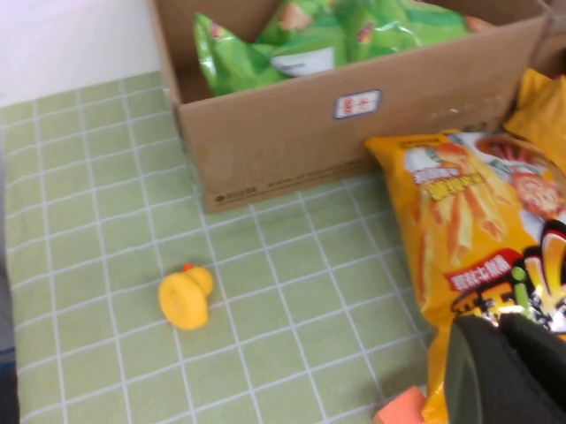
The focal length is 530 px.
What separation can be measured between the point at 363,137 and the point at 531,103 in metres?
0.176

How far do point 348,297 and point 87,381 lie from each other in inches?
8.93

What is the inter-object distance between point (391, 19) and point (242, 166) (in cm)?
16.8

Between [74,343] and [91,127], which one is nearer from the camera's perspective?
[74,343]

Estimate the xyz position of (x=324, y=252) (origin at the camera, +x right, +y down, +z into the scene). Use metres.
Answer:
(0.041, 0.030, 0.492)

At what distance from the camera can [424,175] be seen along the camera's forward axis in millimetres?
429

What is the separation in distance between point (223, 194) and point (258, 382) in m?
0.169

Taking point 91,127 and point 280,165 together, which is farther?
point 91,127

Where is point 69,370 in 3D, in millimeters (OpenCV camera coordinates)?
(-173, 124, 442)

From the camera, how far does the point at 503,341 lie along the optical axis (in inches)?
3.79

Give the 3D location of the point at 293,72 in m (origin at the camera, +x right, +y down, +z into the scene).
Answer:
(0.011, -0.127, 0.463)

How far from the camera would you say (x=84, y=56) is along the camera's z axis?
588 millimetres

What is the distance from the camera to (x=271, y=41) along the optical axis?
521mm

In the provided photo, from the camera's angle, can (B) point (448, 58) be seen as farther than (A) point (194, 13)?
No

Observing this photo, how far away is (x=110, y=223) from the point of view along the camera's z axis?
0.518m

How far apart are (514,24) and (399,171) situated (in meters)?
0.142

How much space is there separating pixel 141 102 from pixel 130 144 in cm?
6.2

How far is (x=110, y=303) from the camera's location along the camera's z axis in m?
0.472

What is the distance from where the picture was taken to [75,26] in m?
0.556

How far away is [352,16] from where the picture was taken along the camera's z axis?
434mm

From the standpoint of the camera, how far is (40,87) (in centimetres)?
60.6
